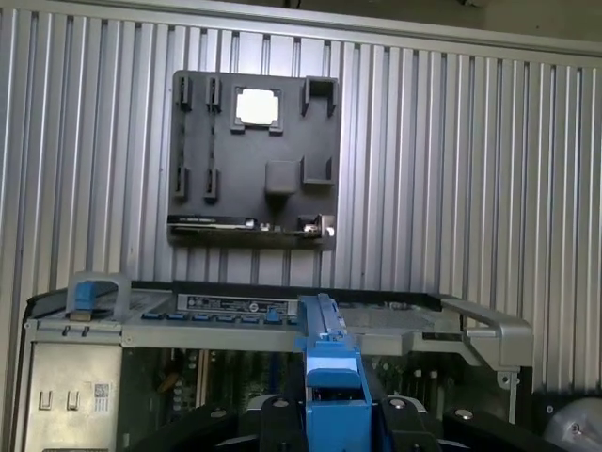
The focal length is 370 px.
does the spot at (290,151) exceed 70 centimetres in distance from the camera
No

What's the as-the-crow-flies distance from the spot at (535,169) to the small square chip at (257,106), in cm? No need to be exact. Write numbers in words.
Thirty-eight centimetres

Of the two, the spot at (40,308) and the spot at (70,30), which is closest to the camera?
The spot at (40,308)

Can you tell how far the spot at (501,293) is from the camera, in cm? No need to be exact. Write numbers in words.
Forty-nine centimetres

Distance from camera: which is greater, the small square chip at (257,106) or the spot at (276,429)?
The small square chip at (257,106)

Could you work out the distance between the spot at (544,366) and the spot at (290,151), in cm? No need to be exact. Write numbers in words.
Forty-four centimetres

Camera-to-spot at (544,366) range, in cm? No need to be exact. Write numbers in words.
Forty-nine centimetres

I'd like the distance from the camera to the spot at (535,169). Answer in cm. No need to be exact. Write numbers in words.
Fifty centimetres

